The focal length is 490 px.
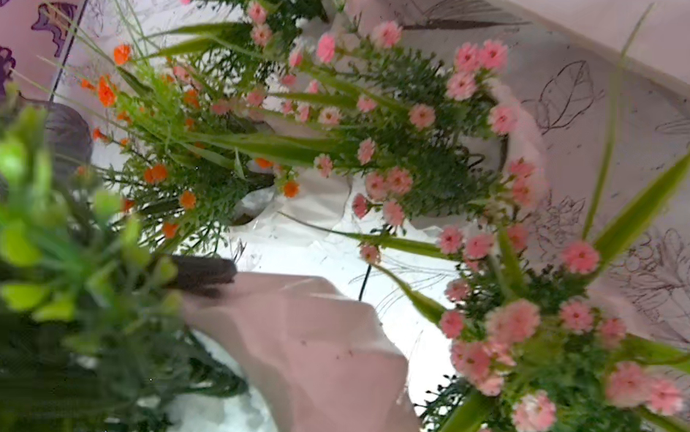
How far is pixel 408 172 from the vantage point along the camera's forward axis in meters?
0.20

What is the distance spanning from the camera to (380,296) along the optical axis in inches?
14.16

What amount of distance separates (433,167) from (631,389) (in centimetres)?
9.7

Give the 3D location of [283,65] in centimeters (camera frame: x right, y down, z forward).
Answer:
(-3.5, -7.9, 27.4)

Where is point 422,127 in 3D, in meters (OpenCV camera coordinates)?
(0.032, -0.035, 0.210)

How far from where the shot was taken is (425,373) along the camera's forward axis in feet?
1.11

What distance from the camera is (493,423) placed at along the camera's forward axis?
17.6cm

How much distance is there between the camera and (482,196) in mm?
193

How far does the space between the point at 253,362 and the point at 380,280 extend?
262 millimetres

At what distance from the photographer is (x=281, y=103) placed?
0.25 m

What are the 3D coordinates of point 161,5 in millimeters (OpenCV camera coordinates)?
(-196, -209, 510)

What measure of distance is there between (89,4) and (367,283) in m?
0.48

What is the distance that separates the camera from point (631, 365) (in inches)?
5.55

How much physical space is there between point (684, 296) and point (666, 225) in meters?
0.04

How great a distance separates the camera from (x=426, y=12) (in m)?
0.36

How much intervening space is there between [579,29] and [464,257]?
0.477 ft

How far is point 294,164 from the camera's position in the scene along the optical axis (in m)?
0.23
